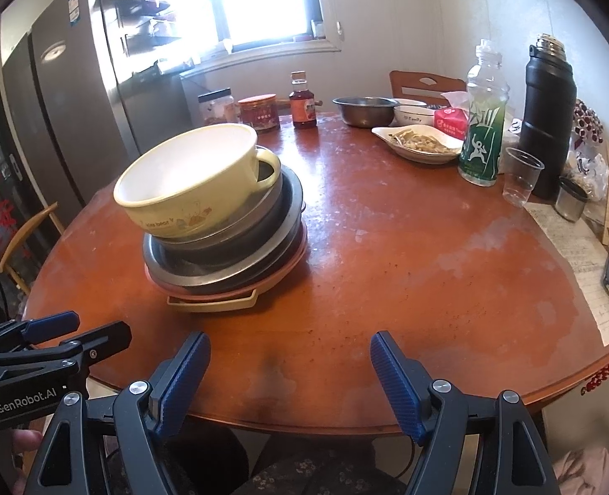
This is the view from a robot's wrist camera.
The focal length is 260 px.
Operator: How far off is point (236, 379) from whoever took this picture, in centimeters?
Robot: Maybe 16.0 centimeters.
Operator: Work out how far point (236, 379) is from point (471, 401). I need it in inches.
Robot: The distance is about 5.9 inches.
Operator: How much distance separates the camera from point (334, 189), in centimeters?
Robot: Roughly 34.3 centimeters.
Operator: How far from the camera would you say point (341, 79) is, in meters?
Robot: Roughly 1.211 meters from the viewpoint.
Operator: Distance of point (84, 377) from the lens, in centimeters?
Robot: Approximately 8.0 centimeters.
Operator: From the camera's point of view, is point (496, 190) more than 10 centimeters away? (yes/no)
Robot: Yes.
